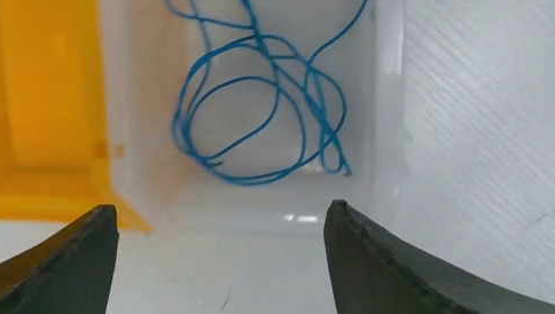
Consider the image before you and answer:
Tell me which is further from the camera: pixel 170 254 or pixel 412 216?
pixel 170 254

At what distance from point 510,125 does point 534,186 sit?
3.3 cm

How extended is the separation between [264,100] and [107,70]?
93 millimetres

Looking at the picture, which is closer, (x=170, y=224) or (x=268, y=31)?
(x=268, y=31)

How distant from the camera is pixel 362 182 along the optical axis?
27.5 centimetres

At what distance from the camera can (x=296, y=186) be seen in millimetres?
280

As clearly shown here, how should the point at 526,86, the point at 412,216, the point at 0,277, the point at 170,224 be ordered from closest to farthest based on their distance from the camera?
the point at 0,277
the point at 526,86
the point at 412,216
the point at 170,224

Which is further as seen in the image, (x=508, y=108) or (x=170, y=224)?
(x=170, y=224)

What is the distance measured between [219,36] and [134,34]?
49 millimetres

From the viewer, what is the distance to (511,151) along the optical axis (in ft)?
0.853

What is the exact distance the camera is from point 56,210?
10.12 inches

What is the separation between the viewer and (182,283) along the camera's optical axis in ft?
1.001

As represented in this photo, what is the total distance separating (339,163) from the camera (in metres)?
0.274

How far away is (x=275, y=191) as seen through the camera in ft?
0.927

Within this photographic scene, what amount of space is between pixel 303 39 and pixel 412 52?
0.055 m

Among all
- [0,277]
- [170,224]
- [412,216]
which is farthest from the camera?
[170,224]

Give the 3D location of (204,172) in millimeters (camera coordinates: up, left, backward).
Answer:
(-9, 43, -287)

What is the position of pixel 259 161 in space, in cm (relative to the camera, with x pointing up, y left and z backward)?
(-0.2, 1.1, -28.0)

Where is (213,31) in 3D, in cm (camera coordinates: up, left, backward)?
(6.9, 3.5, -26.8)

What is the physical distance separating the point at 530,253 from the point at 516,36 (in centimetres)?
11.1

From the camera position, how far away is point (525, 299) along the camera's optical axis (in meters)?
0.082

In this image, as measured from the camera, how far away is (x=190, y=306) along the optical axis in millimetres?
308

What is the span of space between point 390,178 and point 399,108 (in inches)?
1.48
